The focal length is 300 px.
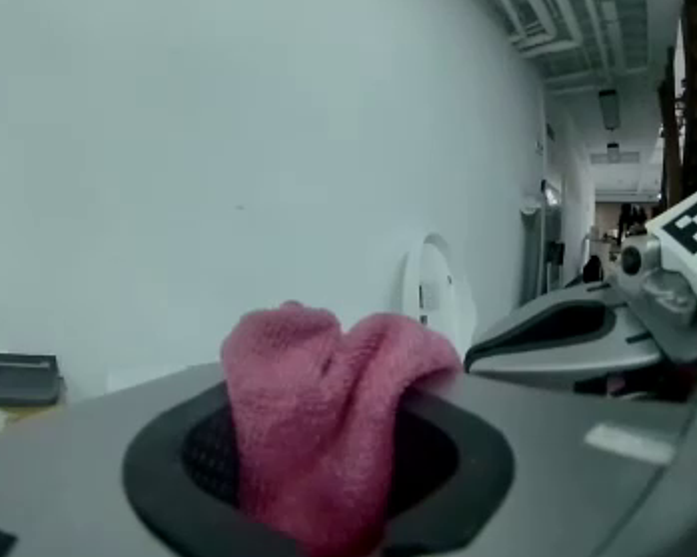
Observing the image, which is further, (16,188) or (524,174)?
(524,174)

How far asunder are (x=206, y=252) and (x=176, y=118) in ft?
1.044

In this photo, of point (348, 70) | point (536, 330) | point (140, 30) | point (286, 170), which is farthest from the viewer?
point (348, 70)

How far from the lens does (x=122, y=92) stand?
43.2 centimetres

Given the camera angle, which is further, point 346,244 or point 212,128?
point 346,244

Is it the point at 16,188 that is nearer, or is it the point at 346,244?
the point at 16,188

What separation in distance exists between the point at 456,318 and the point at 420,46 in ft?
3.807

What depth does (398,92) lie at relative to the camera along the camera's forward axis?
986 mm

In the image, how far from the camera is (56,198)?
1.335 ft

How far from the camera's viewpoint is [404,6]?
943mm

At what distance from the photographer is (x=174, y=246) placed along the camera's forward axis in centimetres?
59.4

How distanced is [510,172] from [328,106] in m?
1.566

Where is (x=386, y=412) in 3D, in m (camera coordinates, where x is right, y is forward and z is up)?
(0.011, 0.084, -0.037)

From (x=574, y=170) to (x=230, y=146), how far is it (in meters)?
4.536

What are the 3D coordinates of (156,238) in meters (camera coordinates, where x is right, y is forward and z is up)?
(-0.409, 0.564, 0.070)

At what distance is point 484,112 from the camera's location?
1.502 metres

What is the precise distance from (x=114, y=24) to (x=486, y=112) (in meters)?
1.798

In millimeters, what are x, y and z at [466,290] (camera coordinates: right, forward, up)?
(487, 1262, -60)

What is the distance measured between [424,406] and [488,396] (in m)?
0.017

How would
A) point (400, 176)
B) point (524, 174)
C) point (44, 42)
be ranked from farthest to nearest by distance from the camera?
1. point (524, 174)
2. point (400, 176)
3. point (44, 42)

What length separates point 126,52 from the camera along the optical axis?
407mm

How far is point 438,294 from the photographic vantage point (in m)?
1.218

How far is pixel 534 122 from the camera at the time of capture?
7.293 feet
